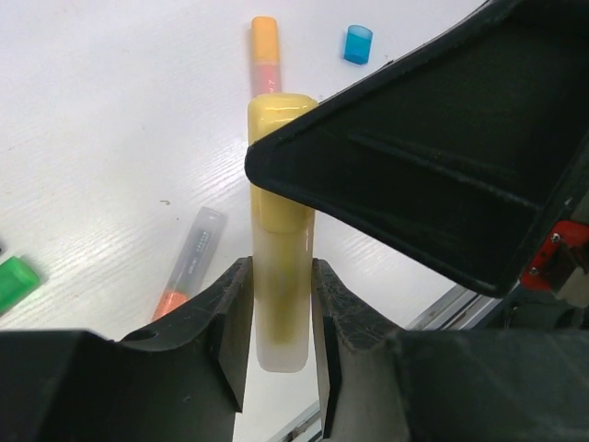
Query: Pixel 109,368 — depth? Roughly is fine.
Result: roughly 43 mm
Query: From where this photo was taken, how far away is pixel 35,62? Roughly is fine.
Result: roughly 279 mm
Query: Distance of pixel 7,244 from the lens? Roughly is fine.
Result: roughly 266 mm
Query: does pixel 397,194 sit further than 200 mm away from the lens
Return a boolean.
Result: false
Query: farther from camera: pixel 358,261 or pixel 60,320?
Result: pixel 358,261
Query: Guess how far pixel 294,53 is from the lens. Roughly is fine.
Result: roughly 344 mm
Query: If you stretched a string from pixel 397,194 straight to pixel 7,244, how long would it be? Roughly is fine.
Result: roughly 297 mm
